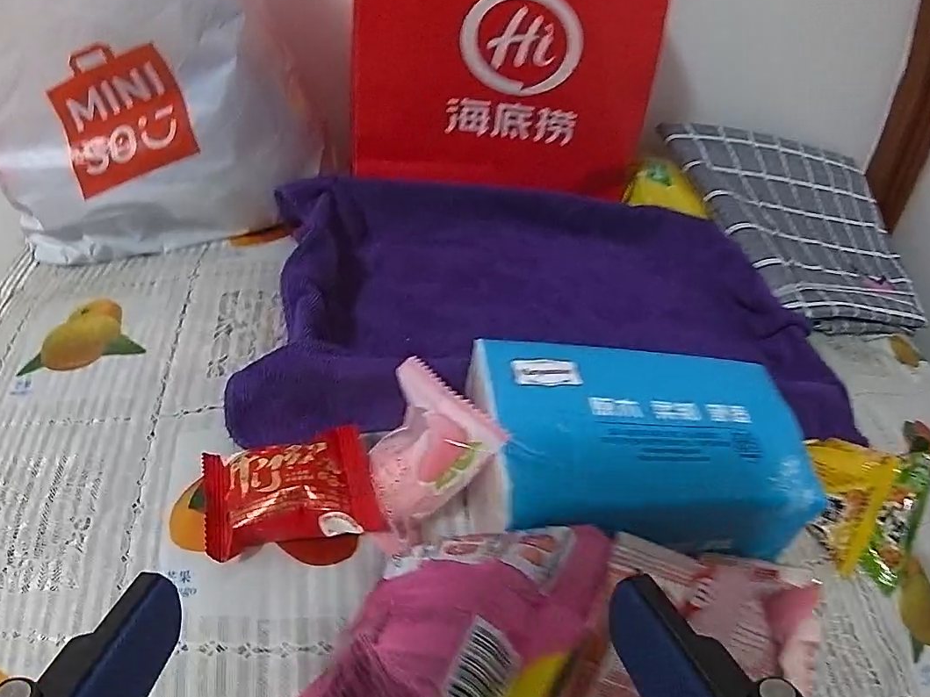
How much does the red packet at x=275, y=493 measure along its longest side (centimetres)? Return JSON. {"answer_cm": 6.9}
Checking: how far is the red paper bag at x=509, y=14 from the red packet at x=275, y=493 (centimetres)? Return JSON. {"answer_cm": 33.3}
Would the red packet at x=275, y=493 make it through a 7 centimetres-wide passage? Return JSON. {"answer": true}
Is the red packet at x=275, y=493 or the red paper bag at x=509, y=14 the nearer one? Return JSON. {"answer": "red packet"}
